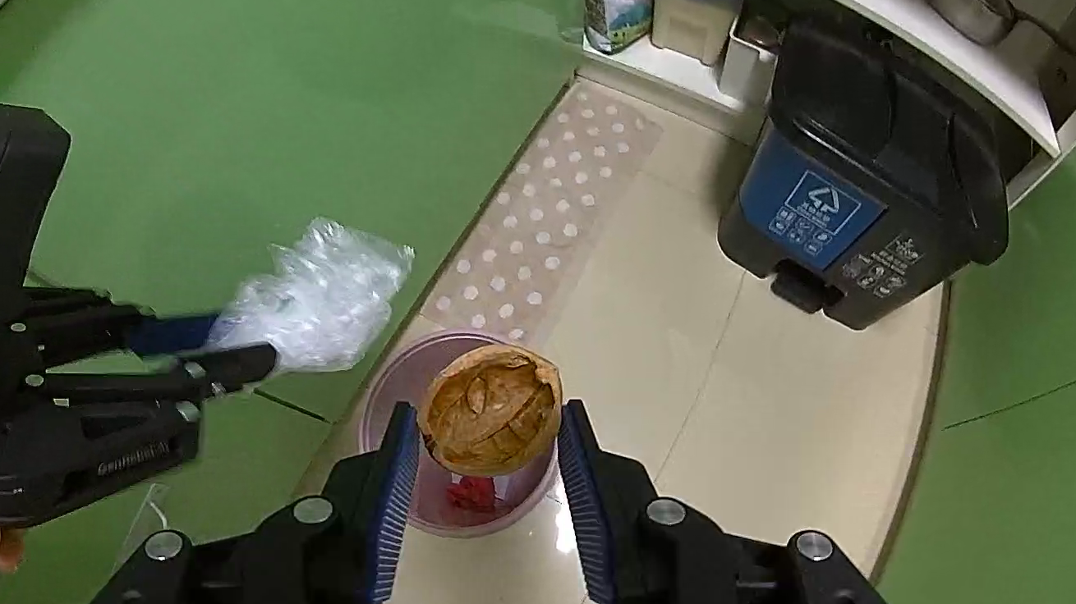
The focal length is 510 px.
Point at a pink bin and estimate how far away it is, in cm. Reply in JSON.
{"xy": [409, 374], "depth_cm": 54.8}
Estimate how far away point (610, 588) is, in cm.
6.4
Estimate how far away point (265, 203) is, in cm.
39.9
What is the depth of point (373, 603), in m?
0.063
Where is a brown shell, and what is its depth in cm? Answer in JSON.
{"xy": [491, 411], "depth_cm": 12.1}
